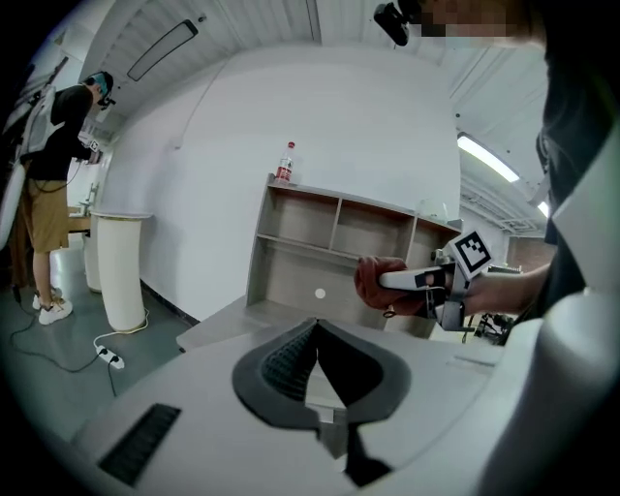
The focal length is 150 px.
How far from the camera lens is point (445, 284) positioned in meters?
0.17

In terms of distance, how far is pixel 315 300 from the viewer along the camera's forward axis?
713 millimetres

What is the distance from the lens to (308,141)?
68.5cm

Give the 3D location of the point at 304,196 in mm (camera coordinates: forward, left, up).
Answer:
(629, 33, 228)

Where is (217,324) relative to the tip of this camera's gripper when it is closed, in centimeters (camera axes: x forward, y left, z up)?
(34.4, 36.1, -23.5)

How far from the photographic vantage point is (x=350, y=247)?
0.68 meters

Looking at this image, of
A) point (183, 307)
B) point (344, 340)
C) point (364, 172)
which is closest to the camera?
point (344, 340)

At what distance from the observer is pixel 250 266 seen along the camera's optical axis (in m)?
0.60

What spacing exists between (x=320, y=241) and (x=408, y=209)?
460mm

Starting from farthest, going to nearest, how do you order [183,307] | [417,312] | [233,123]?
[183,307] → [233,123] → [417,312]

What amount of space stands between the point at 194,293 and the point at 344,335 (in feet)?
3.75

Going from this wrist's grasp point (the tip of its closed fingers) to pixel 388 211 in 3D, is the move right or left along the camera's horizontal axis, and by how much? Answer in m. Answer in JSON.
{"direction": "right", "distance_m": 0.310}

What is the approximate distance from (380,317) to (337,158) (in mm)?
814

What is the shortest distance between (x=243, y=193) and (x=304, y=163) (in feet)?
1.21

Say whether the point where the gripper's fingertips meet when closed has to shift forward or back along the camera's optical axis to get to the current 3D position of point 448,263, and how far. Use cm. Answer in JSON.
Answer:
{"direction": "forward", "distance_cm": 6.7}

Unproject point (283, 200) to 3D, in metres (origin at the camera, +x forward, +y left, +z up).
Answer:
(0.709, 0.144, 0.238)

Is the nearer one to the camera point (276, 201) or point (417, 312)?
point (417, 312)

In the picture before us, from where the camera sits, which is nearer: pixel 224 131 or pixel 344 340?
pixel 344 340

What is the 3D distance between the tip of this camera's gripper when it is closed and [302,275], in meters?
0.61

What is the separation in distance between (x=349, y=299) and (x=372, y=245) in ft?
0.95

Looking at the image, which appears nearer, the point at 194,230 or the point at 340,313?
the point at 340,313

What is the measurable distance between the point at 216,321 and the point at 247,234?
1.473ft

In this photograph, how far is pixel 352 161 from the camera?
0.66 metres

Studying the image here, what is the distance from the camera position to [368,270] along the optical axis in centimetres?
24.1

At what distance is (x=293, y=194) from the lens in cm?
64.2

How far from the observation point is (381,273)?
236 millimetres

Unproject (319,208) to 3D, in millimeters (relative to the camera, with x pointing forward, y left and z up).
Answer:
(689, -35, 185)
